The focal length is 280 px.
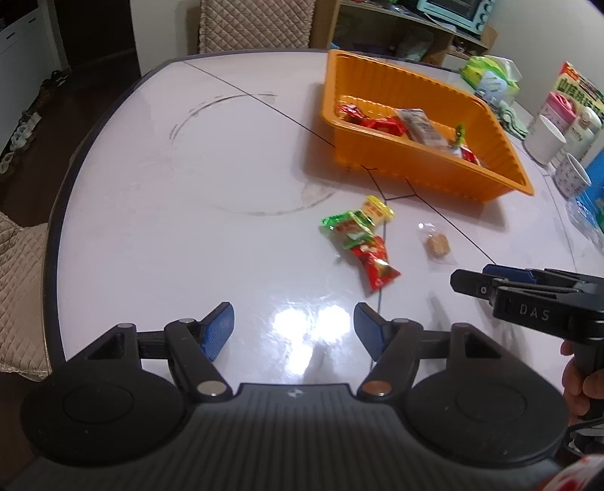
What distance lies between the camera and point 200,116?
1.072 feet

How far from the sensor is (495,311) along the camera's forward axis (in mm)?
147

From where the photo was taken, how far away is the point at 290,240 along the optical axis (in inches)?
9.83

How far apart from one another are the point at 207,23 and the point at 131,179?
0.90 meters

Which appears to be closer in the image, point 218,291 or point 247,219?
point 218,291

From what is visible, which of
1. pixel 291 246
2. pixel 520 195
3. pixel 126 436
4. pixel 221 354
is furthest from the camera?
pixel 520 195

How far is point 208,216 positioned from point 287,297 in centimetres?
10.4

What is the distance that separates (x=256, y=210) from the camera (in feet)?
0.86

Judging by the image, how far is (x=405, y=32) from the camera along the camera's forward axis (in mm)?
1088

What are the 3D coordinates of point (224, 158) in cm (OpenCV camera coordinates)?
(-7.8, -8.6, 29.1)

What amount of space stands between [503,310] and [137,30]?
4.828 ft

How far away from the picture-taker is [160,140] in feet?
0.97

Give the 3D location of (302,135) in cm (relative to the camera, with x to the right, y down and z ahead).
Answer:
(0.9, -12.5, 32.7)

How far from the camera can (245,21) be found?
0.81 m

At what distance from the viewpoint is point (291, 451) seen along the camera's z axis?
0.136 ft

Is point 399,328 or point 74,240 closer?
point 399,328

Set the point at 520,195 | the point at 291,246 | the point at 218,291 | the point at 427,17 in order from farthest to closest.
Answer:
the point at 427,17 > the point at 520,195 > the point at 291,246 > the point at 218,291

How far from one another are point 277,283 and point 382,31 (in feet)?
5.05

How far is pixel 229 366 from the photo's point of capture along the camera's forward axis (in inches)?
7.40

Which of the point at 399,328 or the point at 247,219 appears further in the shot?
the point at 247,219

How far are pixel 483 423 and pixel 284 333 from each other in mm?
177

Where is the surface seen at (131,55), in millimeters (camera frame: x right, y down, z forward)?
(-1531, -1712, 1883)

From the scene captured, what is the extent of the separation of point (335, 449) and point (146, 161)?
1.050ft
